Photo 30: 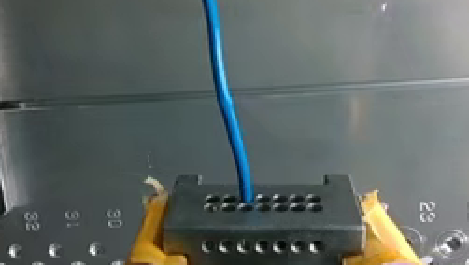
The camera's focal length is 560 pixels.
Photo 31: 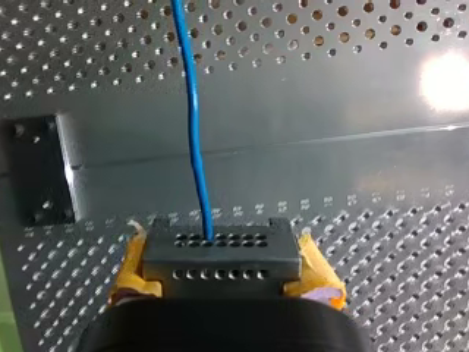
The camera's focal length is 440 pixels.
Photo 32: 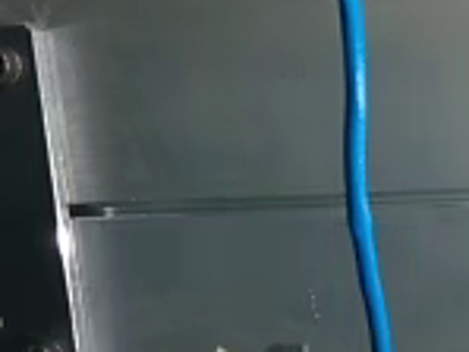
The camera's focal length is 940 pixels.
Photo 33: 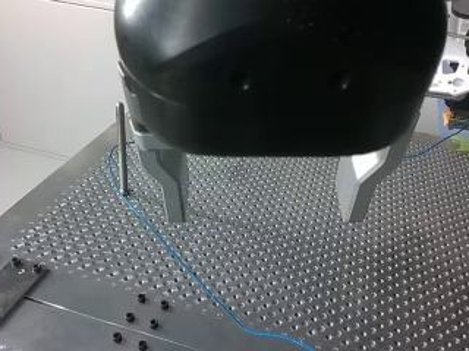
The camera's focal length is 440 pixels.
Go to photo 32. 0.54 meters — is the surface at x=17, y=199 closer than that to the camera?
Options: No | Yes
Yes

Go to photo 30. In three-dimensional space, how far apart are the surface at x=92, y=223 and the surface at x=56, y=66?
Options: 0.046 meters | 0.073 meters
0.073 meters

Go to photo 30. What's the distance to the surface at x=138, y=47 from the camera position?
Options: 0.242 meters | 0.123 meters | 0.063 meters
0.242 meters

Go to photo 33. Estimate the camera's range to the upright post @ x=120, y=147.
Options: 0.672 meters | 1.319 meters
0.672 meters

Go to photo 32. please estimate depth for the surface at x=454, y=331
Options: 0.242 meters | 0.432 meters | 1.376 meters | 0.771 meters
0.242 meters

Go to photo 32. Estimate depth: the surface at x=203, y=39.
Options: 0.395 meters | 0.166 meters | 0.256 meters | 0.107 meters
0.256 meters

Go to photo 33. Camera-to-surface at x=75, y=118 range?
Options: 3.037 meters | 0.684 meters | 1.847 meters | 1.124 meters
1.847 meters

